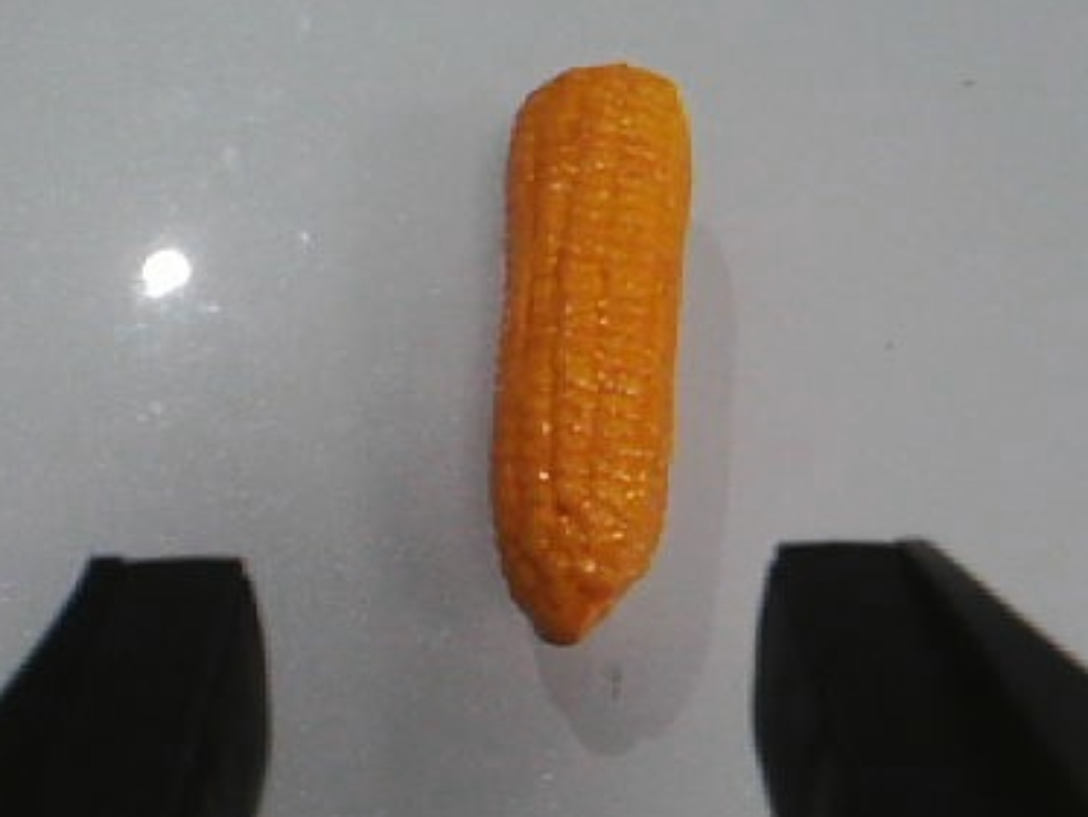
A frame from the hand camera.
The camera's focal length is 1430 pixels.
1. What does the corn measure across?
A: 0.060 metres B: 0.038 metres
B
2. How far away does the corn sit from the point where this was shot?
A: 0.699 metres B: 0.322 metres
B
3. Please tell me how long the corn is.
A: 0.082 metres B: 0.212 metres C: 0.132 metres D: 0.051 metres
C
